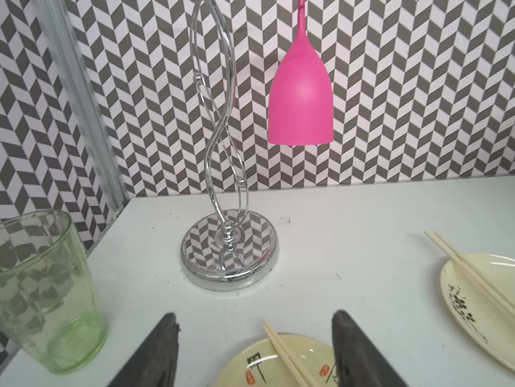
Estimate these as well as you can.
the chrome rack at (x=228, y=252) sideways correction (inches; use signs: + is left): 0.8
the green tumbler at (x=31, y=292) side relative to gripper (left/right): left
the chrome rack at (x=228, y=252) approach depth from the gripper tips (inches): 8.8
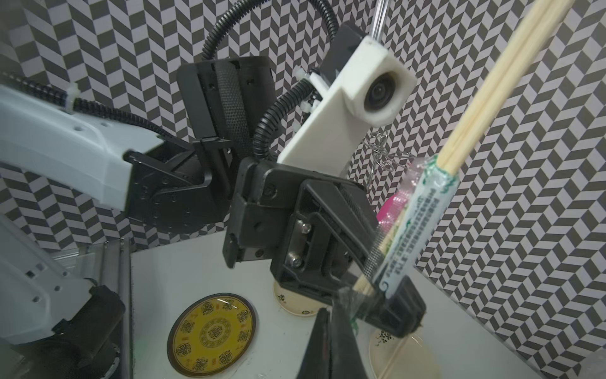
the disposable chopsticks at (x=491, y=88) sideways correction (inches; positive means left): -2.3
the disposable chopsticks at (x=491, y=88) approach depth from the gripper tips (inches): 0.7
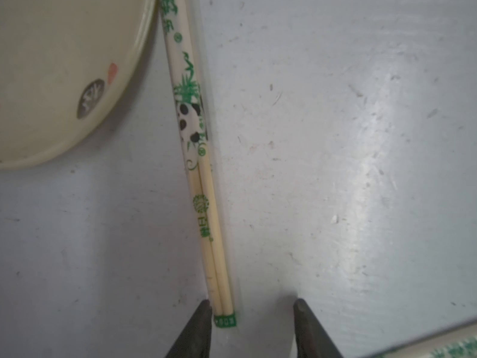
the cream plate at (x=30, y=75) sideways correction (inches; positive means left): 3.9
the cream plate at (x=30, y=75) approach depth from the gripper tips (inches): 1.7
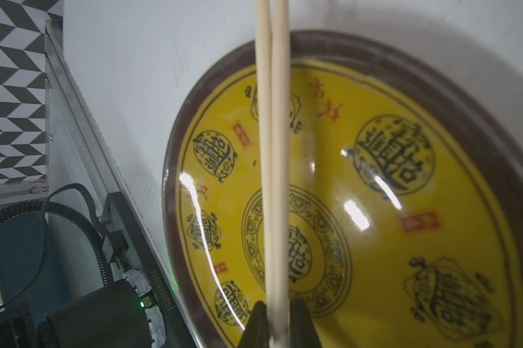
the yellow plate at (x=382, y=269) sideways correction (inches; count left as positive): -1.5
